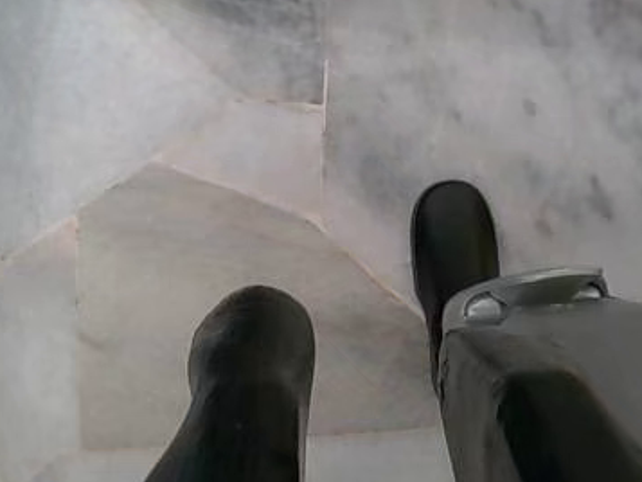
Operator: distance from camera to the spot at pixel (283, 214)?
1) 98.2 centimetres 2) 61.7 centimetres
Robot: 2
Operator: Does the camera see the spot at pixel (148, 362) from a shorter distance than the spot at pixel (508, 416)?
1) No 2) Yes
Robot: 1
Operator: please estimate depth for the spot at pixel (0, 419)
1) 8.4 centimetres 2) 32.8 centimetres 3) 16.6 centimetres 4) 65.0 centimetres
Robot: 4
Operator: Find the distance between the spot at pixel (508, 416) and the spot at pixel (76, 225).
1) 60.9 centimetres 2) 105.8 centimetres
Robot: 1
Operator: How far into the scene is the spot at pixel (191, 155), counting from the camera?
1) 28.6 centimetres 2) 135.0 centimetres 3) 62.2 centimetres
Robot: 3
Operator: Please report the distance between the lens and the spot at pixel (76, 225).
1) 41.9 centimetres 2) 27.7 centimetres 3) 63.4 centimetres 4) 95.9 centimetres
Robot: 3
